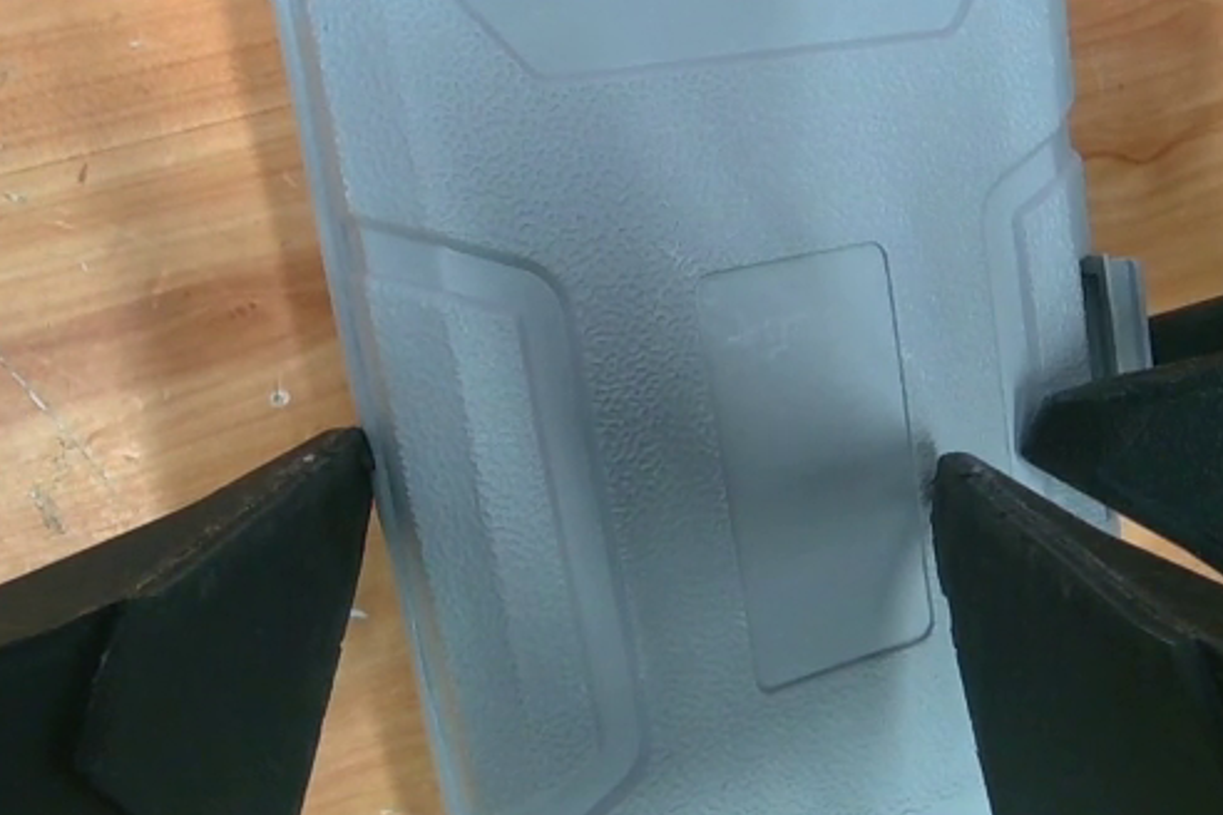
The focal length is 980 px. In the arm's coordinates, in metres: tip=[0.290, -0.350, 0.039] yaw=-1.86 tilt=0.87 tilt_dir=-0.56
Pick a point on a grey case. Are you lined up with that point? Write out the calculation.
Grey case: at (684, 85)
Going straight down, the gripper lands at: (649, 469)
Gap right in the picture ≈ -0.002 m
Gap up in the picture ≈ 0.055 m
Picture right, in the arm's axes = (cos(yaw), sin(yaw)) = (cos(-1.86), sin(-1.86)) = (-0.285, -0.958)
Picture up, in the arm's axes = (-sin(yaw), cos(yaw)) = (0.958, -0.285)
Move = gap right × picture right + gap up × picture up = -0.002 × (-0.285, -0.958) + 0.055 × (0.958, -0.285) = (0.053, -0.014) m
Target = tip + move = (0.290, -0.350) + (0.053, -0.014) = (0.343, -0.364) m
Length of the move = √(0.053² + (-0.014)²) = 0.055 m
Lined up (within 0.02 m)? 0.055 ≥ 0.02, so no
